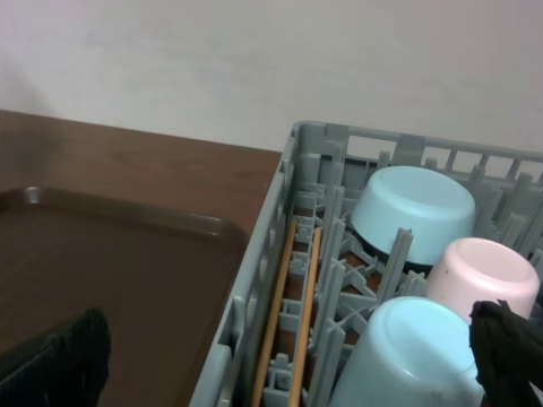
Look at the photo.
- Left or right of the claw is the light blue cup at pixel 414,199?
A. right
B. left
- A
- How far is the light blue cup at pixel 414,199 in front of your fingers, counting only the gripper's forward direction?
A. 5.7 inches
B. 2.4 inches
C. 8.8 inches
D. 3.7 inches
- C
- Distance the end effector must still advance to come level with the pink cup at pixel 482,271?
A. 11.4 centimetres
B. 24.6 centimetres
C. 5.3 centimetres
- A
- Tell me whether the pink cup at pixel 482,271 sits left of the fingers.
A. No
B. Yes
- A
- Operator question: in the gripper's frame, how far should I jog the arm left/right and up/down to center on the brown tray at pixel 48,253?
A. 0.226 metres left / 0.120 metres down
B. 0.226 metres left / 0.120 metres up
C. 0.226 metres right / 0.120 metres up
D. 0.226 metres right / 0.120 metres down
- A
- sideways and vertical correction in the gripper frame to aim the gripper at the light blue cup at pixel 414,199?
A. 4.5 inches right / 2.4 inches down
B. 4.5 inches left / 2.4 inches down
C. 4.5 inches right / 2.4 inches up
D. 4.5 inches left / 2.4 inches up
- A
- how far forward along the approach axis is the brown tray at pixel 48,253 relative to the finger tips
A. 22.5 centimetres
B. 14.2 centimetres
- A
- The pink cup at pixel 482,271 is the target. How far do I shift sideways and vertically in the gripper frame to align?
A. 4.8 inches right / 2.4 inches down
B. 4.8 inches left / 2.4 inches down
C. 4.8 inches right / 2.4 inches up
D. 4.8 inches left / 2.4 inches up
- A
